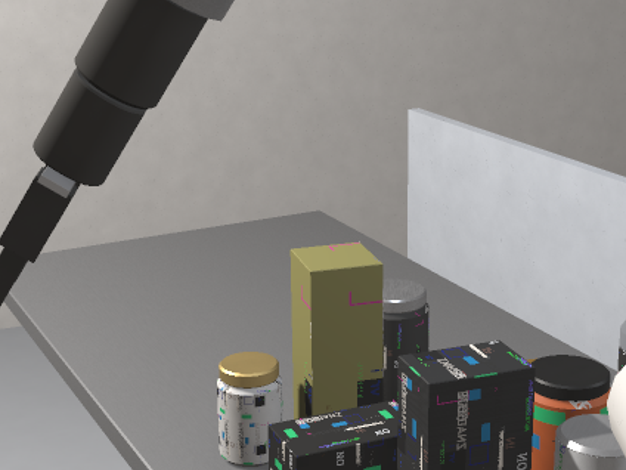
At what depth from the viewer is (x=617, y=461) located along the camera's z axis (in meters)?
0.990

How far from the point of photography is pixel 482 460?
3.377ft

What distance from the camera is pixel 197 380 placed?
1.400m

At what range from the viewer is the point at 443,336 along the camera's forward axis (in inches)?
59.70

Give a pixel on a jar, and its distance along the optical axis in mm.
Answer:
[248,407], 1177 mm

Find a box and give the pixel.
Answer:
[335, 328]

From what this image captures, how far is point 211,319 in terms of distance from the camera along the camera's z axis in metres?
1.580
